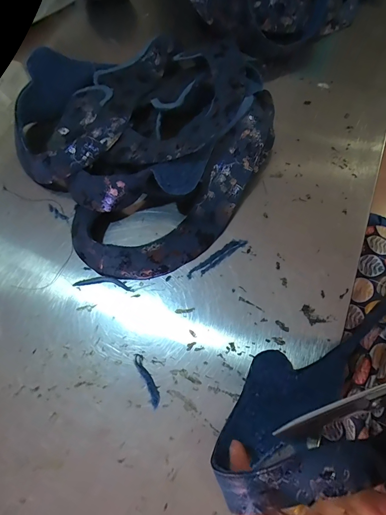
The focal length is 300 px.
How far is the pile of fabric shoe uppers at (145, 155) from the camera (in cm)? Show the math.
Edge pixels: (15, 144), (273, 144)
Real size ≈ 28.8 cm
Size in pixels = 273 - 15 = 258 px
Depth = focal length * real size / size in pixels = 300 * 28.8 / 258 = 33.5 cm
